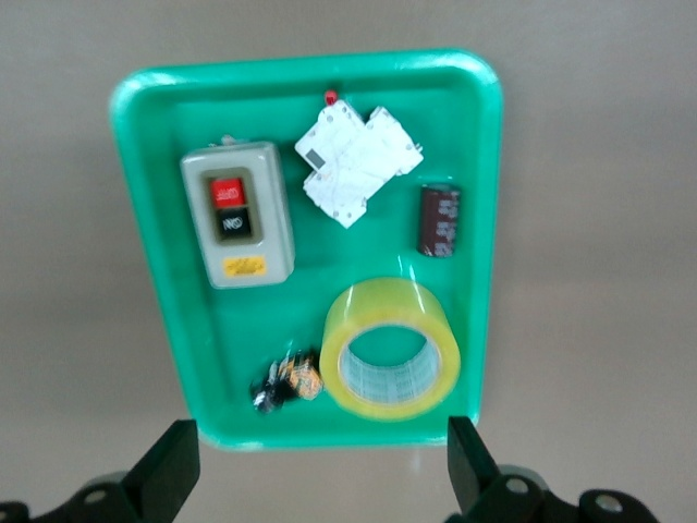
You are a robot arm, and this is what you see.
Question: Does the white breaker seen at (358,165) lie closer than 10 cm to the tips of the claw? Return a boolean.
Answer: False

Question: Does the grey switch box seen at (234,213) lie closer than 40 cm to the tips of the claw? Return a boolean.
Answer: True

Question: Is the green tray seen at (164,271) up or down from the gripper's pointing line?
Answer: Up

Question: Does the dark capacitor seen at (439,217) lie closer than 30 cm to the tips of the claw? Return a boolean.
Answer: True

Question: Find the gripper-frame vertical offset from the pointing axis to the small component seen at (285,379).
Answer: 5.4 cm down

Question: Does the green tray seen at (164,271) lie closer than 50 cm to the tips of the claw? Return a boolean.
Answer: True

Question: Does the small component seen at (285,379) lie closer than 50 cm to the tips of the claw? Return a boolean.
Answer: True

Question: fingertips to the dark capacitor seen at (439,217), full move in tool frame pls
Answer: 7.3 cm right; 8.5 cm up; 14.9 cm forward

